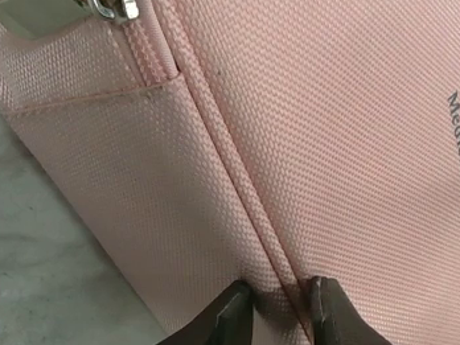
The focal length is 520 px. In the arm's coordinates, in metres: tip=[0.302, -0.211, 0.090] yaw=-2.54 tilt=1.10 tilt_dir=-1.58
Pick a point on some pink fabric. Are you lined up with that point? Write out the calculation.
Pink fabric: at (343, 38)
Going straight down, the gripper lands at: (279, 289)
Gap right in the picture ≈ 0.008 m
Gap up in the picture ≈ 0.070 m
Picture right, in the arm's axes = (cos(yaw), sin(yaw)) = (cos(-2.54), sin(-2.54)) = (-0.824, -0.566)
Picture up, in the arm's axes = (-sin(yaw), cos(yaw)) = (0.566, -0.824)
Move = gap right × picture right + gap up × picture up = 0.008 × (-0.824, -0.566) + 0.070 × (0.566, -0.824) = (0.033, -0.062) m
Target = tip + move = (0.302, -0.211) + (0.033, -0.062) = (0.335, -0.273) m
Distance to move = √(0.033² + (-0.062)²) = 0.070 m
Lined up (within 0.02 m)? 0.070 ≥ 0.02, so no
